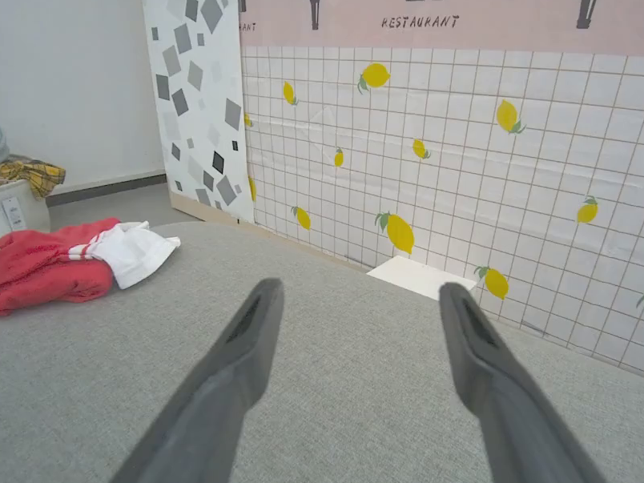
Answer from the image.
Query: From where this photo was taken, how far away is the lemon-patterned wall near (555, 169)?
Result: About 717 mm.
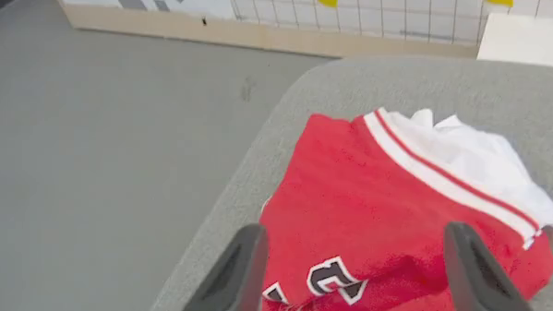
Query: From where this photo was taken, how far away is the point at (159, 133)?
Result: About 1040 mm.
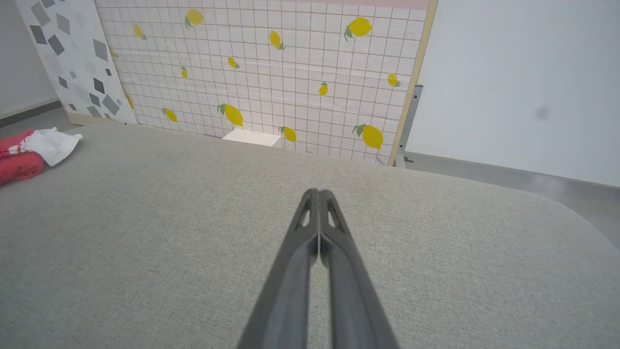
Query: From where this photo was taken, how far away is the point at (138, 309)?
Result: About 212 mm.
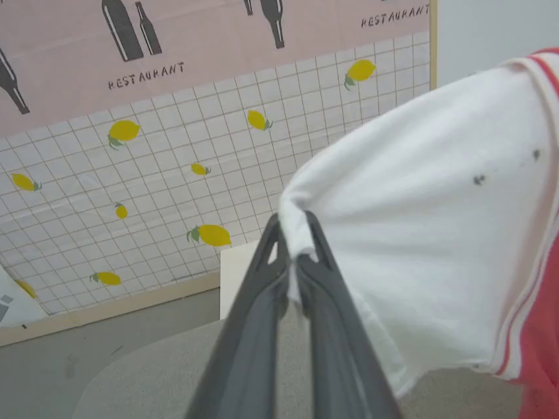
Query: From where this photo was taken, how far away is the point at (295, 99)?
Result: About 798 mm.
